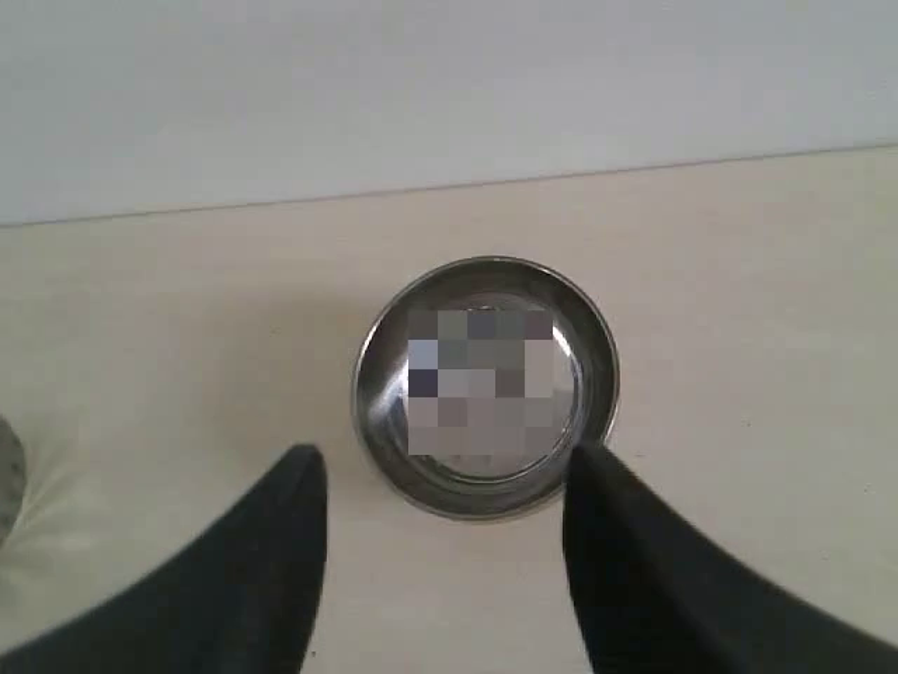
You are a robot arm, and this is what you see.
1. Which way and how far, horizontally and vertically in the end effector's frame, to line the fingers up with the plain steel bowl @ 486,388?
Move the gripper 27 millimeters to the right and 114 millimeters down.
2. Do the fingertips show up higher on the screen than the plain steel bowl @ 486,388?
No.
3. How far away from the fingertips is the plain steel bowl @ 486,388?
287 millimeters, roughly.
